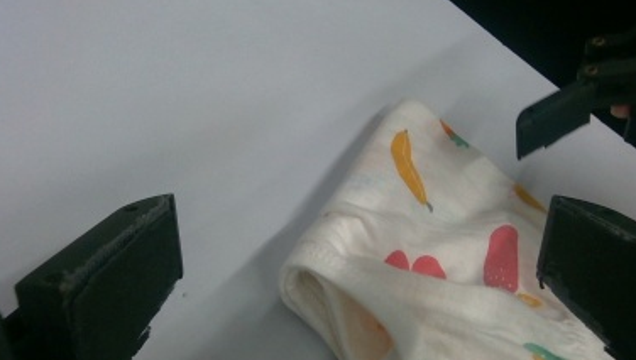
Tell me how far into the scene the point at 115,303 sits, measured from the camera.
Approximately 0.064 meters.
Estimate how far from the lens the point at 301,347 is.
Looks like 0.133 meters.
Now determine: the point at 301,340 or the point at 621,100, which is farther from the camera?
The point at 621,100 is farther.
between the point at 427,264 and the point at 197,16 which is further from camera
The farther one is the point at 197,16.
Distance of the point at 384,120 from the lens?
Looks like 0.200 meters.
